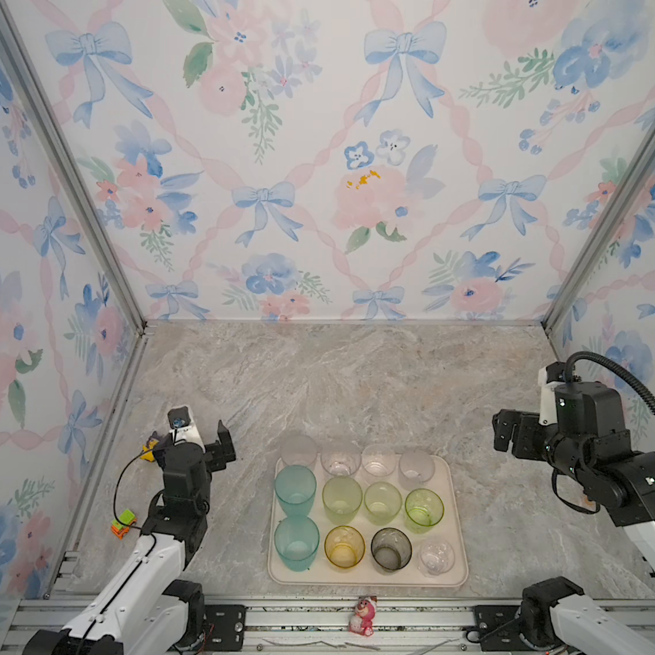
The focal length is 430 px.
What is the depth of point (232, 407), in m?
1.062
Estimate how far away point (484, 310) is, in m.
1.270
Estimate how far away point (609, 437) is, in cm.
50.2
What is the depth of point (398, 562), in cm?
82.8
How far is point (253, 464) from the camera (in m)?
0.964
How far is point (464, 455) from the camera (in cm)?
98.3
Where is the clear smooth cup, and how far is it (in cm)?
(343, 458), 90.9 cm
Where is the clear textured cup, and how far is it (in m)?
(301, 452), 0.947 m
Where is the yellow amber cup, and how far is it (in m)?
(345, 546), 0.840 m
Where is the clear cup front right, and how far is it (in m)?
(446, 433), 1.021 m
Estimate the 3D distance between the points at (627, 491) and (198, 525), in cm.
55.5
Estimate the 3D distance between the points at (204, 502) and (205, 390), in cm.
45.0
